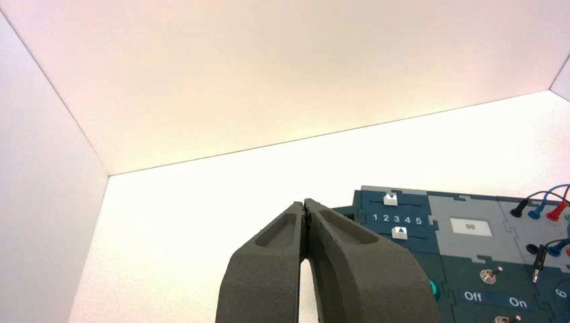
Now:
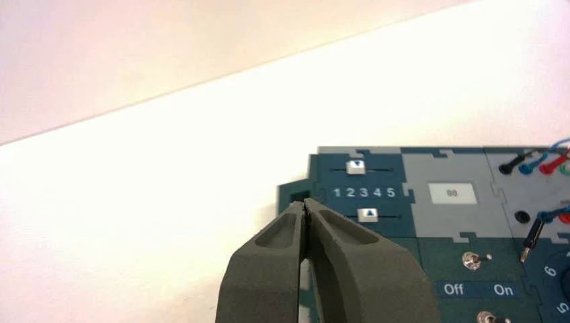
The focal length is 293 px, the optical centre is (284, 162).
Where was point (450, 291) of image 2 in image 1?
[469, 297]
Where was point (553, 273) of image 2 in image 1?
[564, 295]
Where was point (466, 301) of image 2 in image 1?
[484, 307]
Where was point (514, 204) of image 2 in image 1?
[525, 239]
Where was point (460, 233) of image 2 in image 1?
[478, 256]
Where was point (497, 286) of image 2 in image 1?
[512, 299]
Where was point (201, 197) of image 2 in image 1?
[262, 222]
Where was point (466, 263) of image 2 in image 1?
[483, 278]
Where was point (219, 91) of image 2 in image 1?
[281, 147]
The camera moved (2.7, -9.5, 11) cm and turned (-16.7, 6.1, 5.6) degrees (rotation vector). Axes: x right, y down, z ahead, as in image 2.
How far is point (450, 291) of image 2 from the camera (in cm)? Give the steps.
Same point in image 1: (469, 297)
Lens distortion: small
Corrected for the turn = (469, 297) rotated by (16.7, -6.1, -5.6) degrees = (423, 184)
Shift in y = 184 - 291 = -107 px
Pixels from centre = 184 - 162 = 22 px
Depth = (focal length * move down - pixels from centre * move ahead) / shift = (293 * (-9.5) - 22 * 11) / (-107) = (-2783.5 - 242) / (-107) = -3025.5 / (-107) = 28.3 cm
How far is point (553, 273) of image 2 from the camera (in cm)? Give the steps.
Same point in image 1: (564, 295)
Lens distortion: small
Corrected for the turn = (564, 295) rotated by (16.7, -6.1, -5.6) degrees = (500, 173)
Shift in y = 173 - 273 = -100 px
Pixels from centre = 173 - 162 = 11 px
Depth = (focal length * move down - pixels from centre * move ahead) / shift = (293 * (-9.5) - 11 * 11) / (-100) = (-2783.5 - 121) / (-100) = -2904.5 / (-100) = 29.0 cm
